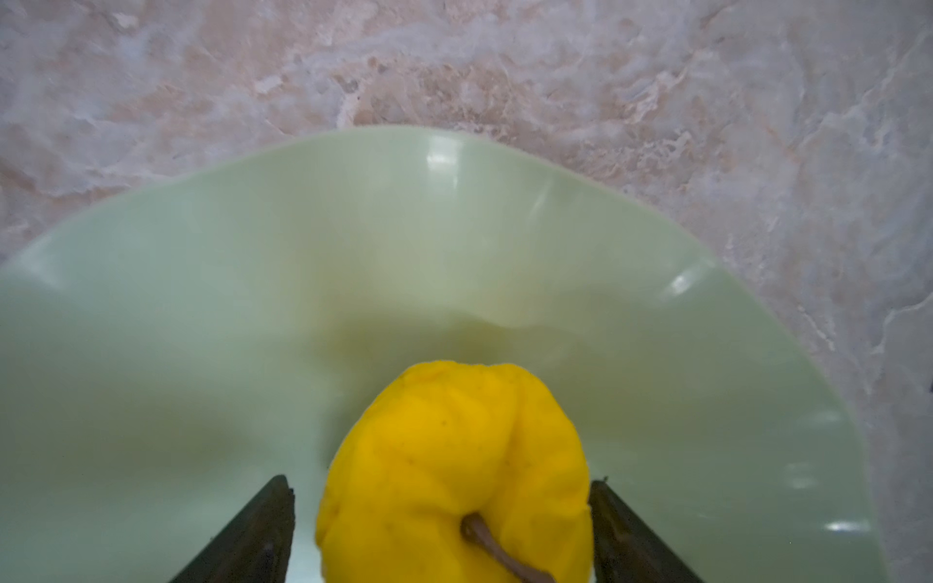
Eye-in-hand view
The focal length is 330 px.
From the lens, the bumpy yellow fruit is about seven centimetres away.
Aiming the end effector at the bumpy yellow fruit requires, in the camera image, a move up.
